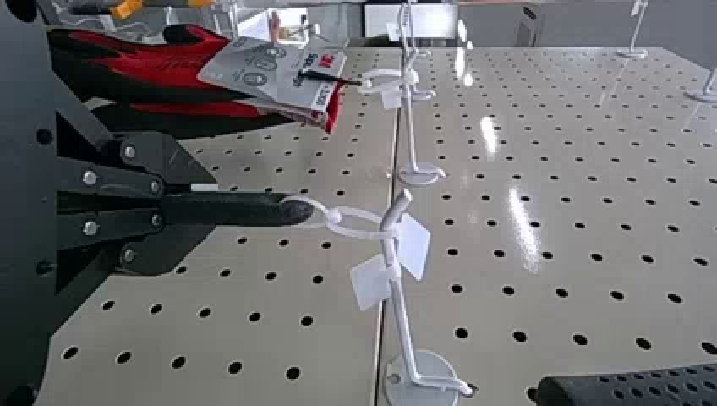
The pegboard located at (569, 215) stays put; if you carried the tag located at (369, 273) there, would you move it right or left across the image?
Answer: right
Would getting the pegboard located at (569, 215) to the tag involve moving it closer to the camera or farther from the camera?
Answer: closer
